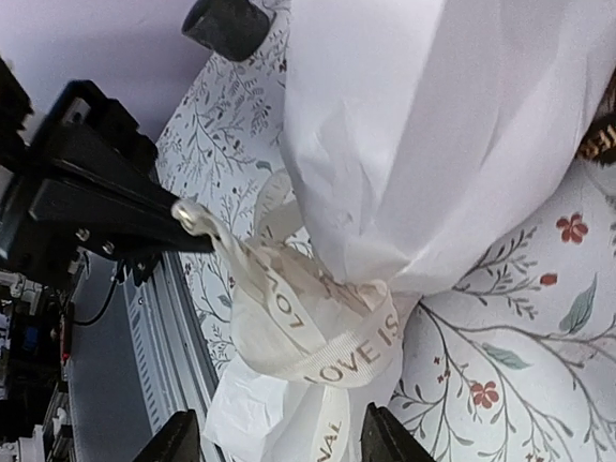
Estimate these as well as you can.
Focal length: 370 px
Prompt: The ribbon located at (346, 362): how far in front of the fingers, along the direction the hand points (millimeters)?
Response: About 45 mm

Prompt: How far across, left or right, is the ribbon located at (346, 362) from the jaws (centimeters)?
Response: Right: 2.8 cm

